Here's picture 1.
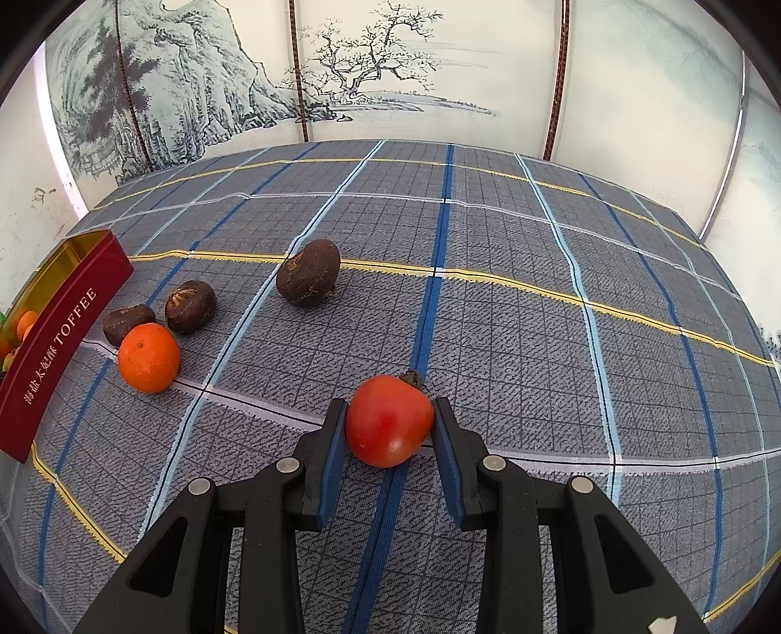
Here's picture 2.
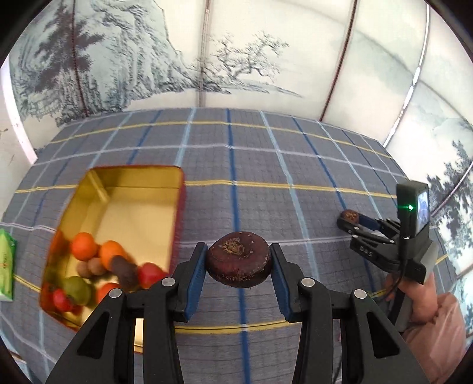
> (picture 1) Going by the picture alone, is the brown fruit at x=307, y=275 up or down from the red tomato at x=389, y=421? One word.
Up.
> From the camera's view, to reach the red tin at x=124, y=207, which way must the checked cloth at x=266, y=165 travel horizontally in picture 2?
Left.
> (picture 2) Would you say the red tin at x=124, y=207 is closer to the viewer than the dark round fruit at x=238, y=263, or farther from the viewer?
Farther.
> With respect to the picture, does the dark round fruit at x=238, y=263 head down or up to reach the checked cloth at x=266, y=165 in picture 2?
Up.
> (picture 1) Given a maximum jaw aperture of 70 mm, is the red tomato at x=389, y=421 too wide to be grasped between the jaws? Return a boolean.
False
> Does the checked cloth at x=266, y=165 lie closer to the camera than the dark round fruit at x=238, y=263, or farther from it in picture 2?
Farther.
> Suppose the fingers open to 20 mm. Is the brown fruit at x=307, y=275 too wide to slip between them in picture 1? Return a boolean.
True
